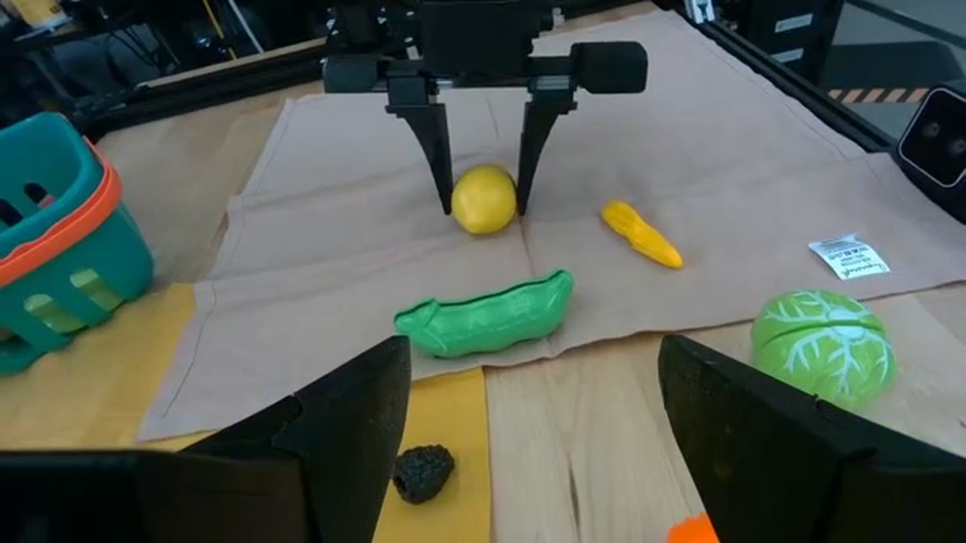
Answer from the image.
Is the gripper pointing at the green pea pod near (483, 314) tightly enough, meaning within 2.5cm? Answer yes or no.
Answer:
no
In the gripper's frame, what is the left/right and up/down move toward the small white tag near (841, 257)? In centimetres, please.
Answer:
Move the gripper 17.8cm to the right and 2.3cm down.
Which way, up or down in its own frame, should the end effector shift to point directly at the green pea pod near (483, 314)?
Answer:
To aim directly at the green pea pod near (483, 314), the end effector must shift, in its own frame, down.
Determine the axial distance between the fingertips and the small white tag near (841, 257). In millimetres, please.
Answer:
The small white tag near (841, 257): 150mm.
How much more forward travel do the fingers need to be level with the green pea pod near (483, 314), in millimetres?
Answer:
I'd say 128mm.
